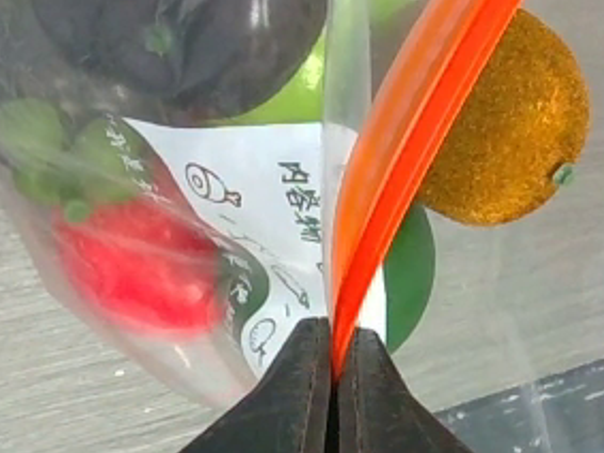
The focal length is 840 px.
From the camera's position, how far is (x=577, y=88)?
220 mm

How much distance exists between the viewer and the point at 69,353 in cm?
34.7

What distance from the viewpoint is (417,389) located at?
0.436 m

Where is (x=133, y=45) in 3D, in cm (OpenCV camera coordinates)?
(-4.1, -4.3, 20.5)

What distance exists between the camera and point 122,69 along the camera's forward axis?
20.9 cm

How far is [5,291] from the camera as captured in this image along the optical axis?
0.329 m

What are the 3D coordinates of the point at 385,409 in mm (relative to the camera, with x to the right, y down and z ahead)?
(10, 22, 101)

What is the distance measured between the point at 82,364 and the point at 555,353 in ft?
0.879

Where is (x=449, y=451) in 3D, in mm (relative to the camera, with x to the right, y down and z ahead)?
(16, 24, 87)

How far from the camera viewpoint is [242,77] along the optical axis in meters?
0.191

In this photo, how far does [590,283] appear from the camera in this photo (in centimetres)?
47.1

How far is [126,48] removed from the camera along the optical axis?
0.207 meters

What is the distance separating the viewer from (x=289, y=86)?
0.613 feet

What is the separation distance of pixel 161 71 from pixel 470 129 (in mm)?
80

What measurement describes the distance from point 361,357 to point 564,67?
12.9 centimetres

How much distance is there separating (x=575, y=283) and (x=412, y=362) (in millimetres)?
110
